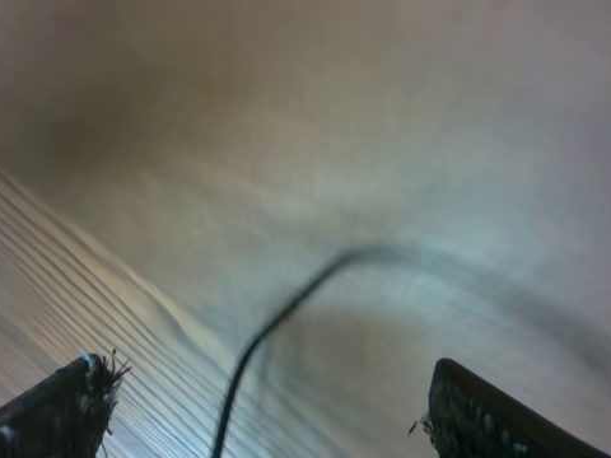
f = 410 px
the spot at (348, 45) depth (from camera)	0.243 meters
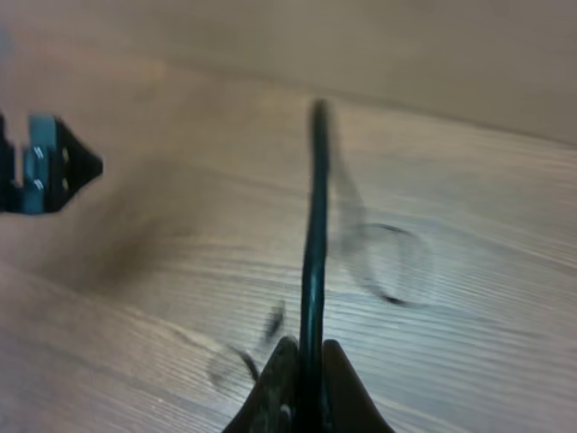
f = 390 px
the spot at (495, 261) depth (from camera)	0.457 meters
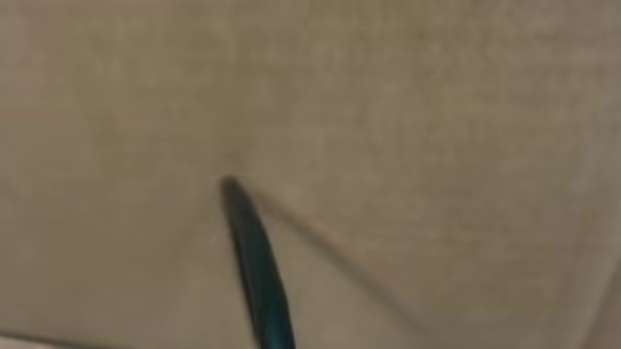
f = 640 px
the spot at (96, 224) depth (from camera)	0.210 meters
